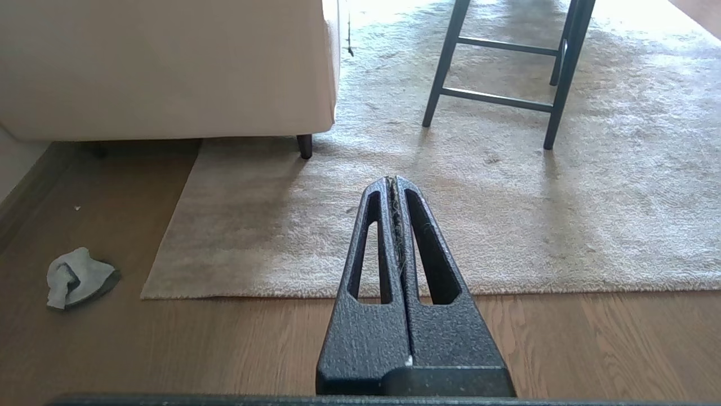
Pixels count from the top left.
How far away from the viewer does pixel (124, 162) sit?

42.9 in

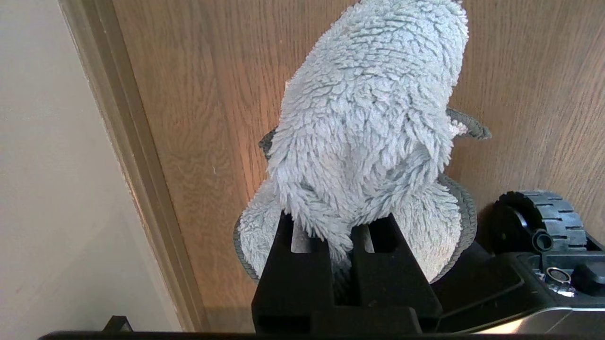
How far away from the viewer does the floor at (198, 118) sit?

18.3 in

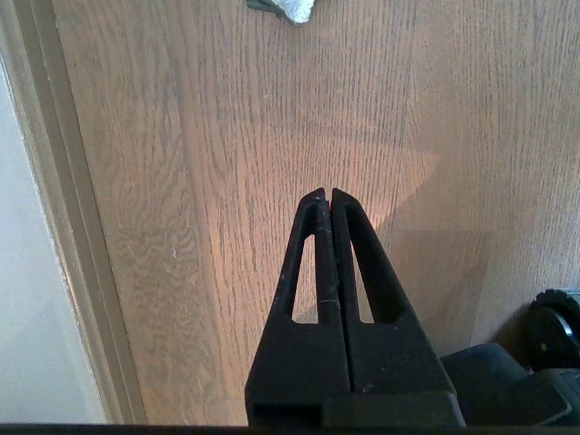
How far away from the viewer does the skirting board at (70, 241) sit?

17.1 in

